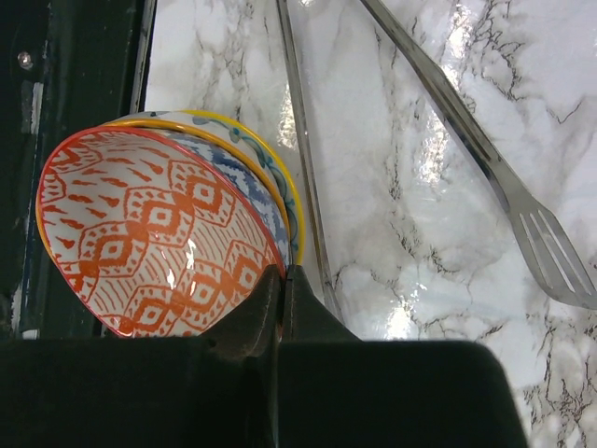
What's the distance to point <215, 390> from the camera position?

It's about 4.5 centimeters away.

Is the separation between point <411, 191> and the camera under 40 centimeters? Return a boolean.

True

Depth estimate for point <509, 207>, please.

It's roughly 20.3 centimeters from the lens.

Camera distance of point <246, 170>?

That's 14.5 centimeters.

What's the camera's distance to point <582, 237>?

I'd estimate 19.8 centimeters.

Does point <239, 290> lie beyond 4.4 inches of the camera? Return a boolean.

True

